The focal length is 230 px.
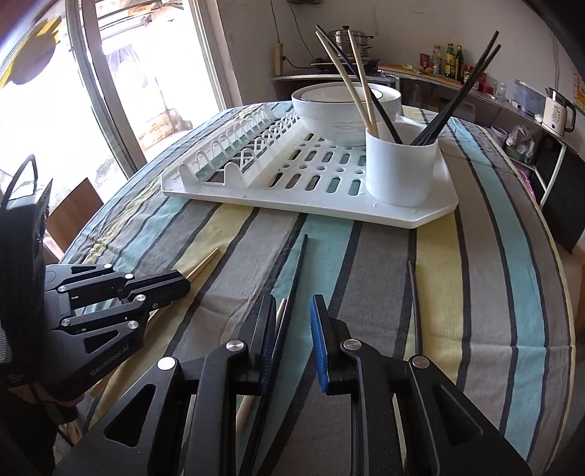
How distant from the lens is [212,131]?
1.488ft

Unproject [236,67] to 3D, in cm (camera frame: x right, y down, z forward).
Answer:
(-28.9, -94.6, 89.5)

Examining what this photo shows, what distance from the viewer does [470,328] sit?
11.5cm

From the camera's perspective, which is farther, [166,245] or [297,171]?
[297,171]

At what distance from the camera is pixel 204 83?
99.5 centimetres

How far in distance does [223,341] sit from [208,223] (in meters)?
0.131

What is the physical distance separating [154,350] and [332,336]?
0.146 meters

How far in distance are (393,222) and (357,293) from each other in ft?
0.218

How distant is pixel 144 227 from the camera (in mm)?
250

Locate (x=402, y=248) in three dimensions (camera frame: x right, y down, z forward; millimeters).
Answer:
(93, 2, 171)

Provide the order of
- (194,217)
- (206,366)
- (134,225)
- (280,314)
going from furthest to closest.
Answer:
(134,225) > (194,217) > (280,314) > (206,366)

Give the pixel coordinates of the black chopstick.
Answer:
(298,271)

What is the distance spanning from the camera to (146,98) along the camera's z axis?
76.13 inches

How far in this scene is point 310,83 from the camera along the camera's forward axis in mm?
1169

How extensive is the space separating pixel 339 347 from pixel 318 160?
0.241m

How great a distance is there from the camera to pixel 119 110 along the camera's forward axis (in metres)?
0.616

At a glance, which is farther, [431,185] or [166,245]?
[166,245]

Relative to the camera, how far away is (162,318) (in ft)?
0.529
